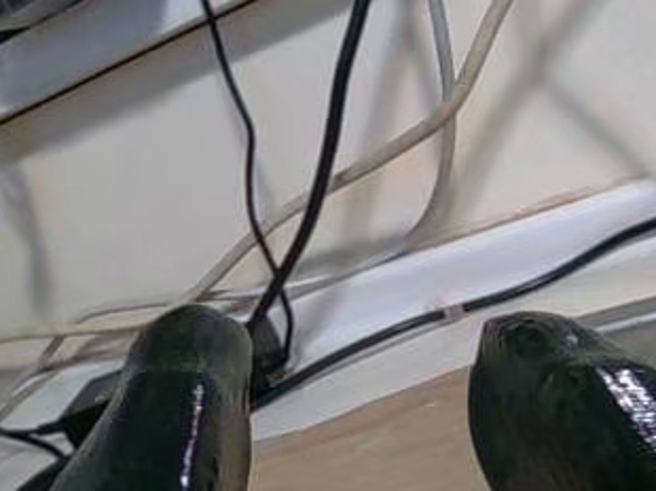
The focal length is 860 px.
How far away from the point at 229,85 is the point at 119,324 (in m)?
0.173

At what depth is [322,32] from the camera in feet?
1.504

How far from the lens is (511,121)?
1.481 ft

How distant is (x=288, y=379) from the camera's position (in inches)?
18.36

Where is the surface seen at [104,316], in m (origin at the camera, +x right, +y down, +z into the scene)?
(-0.143, 0.046, 0.535)

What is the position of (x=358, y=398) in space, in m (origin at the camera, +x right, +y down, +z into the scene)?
(0.015, 0.077, 0.423)

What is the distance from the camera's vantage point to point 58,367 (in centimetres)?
55.8

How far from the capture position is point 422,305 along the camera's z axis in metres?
0.477

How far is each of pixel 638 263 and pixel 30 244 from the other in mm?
368

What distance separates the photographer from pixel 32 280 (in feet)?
1.808

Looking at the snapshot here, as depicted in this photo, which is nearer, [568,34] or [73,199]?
[568,34]

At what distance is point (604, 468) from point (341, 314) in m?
0.427

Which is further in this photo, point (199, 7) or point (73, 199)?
point (73, 199)

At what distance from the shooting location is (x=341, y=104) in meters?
0.381

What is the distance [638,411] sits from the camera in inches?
2.87

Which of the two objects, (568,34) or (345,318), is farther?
(345,318)

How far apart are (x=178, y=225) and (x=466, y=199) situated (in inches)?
6.72
